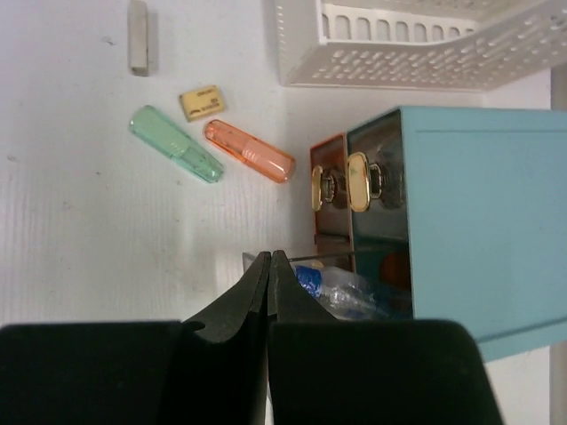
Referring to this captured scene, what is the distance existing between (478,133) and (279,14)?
0.21m

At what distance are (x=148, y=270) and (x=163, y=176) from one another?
3.20 inches

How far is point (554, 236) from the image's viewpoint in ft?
0.79

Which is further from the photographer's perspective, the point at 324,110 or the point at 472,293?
the point at 324,110

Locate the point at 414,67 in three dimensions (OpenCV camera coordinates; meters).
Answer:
(0.119, -0.131, 0.316)

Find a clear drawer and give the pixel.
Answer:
[346, 289]

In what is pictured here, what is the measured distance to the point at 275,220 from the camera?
1.088ft

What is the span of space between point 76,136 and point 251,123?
14.6cm

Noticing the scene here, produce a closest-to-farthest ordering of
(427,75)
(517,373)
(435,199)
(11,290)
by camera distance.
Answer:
(435,199), (11,290), (427,75), (517,373)

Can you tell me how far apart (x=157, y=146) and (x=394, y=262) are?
205 millimetres

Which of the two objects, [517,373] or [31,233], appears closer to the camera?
[31,233]

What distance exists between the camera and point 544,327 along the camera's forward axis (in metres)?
0.23

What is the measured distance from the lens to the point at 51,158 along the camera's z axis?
276mm

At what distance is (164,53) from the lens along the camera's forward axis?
0.992 ft

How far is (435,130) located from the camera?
208 millimetres

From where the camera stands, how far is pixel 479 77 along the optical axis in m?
0.36

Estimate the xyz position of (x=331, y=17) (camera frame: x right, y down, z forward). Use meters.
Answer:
(0.048, -0.194, 0.347)

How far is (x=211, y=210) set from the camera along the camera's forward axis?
0.31 m
